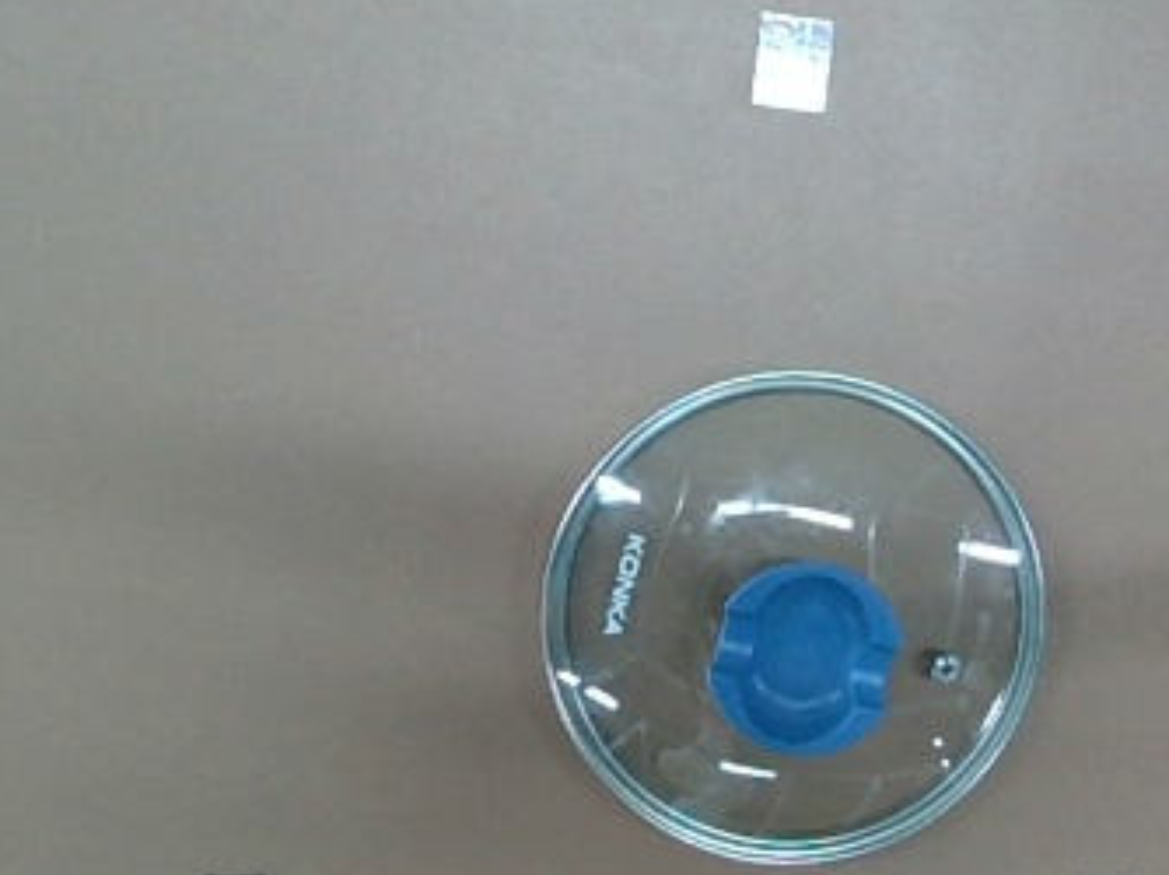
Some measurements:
How wide does the lid measure, in centimetres? ~16.9cm.
